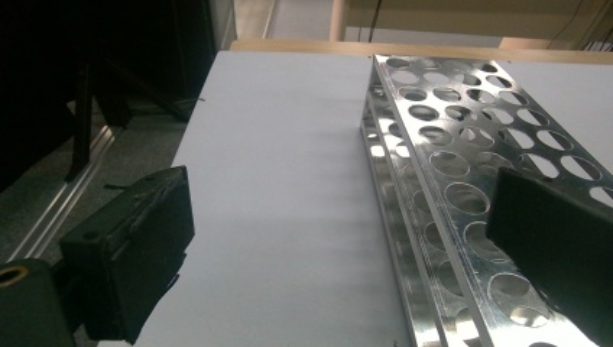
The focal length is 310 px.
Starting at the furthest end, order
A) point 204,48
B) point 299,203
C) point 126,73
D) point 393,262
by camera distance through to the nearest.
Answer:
point 204,48 > point 126,73 > point 299,203 > point 393,262

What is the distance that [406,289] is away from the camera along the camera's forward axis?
0.574 ft

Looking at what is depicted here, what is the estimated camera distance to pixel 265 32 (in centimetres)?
228.3

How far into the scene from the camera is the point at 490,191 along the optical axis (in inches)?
5.73

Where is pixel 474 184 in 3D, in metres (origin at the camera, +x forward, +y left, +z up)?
(0.149, -0.080, -0.005)

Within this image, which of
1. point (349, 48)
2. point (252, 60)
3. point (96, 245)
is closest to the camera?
point (96, 245)

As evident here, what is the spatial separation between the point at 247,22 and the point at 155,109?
4.301ft

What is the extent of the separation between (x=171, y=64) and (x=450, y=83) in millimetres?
1385

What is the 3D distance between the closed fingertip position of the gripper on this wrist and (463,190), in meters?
0.073

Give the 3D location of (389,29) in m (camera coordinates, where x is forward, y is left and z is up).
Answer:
(1.549, -0.413, 0.715)

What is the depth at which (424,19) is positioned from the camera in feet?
4.660

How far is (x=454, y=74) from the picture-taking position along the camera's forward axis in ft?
0.767

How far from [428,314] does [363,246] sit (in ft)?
0.190

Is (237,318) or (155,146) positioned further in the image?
(155,146)

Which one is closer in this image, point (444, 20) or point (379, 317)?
point (379, 317)

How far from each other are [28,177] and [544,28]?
221.4cm

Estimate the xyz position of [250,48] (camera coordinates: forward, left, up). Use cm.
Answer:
(47.5, 8.4, 19.0)

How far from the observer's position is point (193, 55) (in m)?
1.373

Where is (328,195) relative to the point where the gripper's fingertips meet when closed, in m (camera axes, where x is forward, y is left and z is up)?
(0.127, -0.007, -0.015)

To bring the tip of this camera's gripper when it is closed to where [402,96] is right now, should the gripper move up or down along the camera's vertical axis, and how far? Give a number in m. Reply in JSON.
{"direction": "up", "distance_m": 0.054}

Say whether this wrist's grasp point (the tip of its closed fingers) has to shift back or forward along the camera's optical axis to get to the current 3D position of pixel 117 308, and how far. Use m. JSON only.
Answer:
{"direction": "back", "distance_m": 0.054}

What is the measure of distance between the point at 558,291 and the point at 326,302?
0.125 meters

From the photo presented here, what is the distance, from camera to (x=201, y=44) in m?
1.376

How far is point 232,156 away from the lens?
266 mm

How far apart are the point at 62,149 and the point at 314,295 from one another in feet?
4.903

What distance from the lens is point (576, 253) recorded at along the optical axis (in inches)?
2.73

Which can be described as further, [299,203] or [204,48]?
[204,48]
